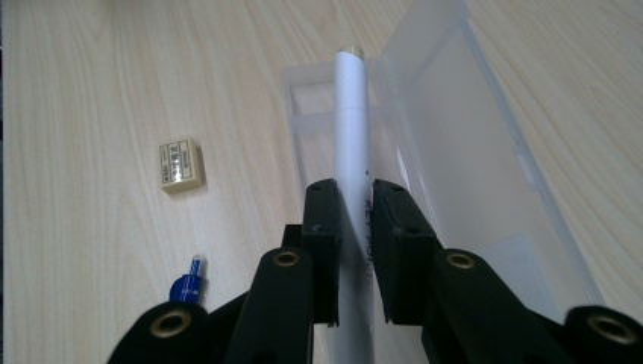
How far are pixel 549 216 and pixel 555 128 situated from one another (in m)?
0.155

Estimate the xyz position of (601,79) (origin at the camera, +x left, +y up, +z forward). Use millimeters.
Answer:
(-222, 81, 260)

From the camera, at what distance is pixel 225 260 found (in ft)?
0.643

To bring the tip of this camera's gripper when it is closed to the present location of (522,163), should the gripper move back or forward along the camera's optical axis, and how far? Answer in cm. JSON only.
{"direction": "forward", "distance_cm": 1.8}

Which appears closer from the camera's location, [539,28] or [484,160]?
[484,160]

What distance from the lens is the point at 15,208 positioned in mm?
203

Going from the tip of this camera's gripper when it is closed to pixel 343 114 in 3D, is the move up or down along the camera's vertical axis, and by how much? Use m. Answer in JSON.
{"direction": "up", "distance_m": 0.026}

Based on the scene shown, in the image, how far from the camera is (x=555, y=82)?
0.843 ft

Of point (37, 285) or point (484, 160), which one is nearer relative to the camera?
point (484, 160)

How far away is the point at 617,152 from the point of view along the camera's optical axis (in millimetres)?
233

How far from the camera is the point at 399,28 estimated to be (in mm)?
216

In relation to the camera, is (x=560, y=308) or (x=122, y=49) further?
(x=122, y=49)

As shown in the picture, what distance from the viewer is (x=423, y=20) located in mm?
190

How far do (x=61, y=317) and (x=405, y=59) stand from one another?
25.2 centimetres

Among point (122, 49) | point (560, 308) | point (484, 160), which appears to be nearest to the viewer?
point (560, 308)

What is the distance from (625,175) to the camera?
8.87 inches

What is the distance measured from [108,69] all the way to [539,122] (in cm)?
32.5

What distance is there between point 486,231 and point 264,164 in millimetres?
138

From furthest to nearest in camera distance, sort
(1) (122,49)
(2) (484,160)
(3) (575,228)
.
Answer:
(1) (122,49) → (3) (575,228) → (2) (484,160)

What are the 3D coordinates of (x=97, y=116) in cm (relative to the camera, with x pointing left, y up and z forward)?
(15.8, 4.7, 23.2)

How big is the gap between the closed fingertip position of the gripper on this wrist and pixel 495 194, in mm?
77

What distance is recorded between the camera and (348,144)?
0.093 metres

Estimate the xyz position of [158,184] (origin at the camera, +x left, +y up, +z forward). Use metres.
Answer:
(0.105, -0.002, 0.213)

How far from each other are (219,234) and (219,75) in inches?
4.88

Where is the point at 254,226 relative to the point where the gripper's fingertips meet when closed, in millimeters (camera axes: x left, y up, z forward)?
(50, -21, 92)

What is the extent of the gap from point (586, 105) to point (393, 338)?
0.227m

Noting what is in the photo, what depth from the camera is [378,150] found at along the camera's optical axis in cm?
22.8
